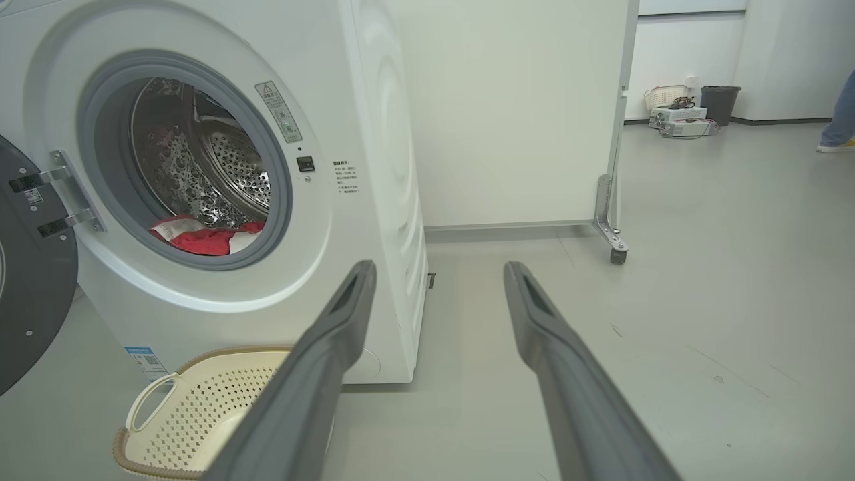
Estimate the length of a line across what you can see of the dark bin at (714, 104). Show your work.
Actual span ~ 24.8 cm
Endpoints: (700, 104), (733, 106)
Span in pixels = sqrt((733 - 700)**2 + (106 - 104)**2) = 33 px
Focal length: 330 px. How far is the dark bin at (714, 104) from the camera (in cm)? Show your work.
Depth = focal length * actual span / span in pixels = 330 * 24.8 / 33 = 248.0 cm
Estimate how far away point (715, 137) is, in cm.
223.1
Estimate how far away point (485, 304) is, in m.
0.899
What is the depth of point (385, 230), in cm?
49.9
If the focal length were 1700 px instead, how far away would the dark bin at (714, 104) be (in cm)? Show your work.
Depth = focal length * actual span / span in pixels = 1700 * 24.8 / 33 = 1277.6 cm
